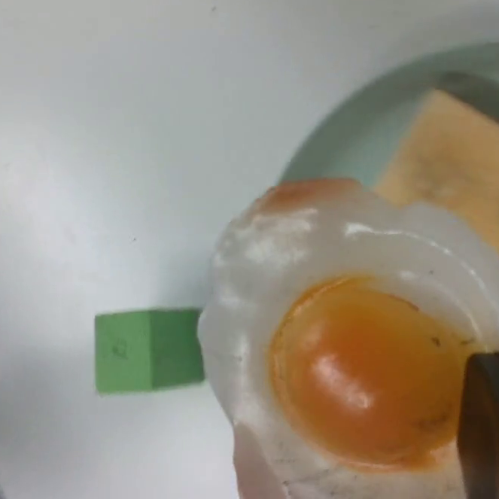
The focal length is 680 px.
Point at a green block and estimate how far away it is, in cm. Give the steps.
Position in the image: (147, 342)
Endpoints: (145, 310), (150, 390)
Size in the image = sqrt((150 - 145)**2 + (390 - 310)**2) = 80 px
Actual size ~ 3.5 cm
Depth = focal length * actual size / size in the image = 680 * 3.5 / 80 = 29.8 cm
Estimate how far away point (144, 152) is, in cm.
35.7
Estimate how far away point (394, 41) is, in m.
0.28
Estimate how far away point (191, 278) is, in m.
0.33
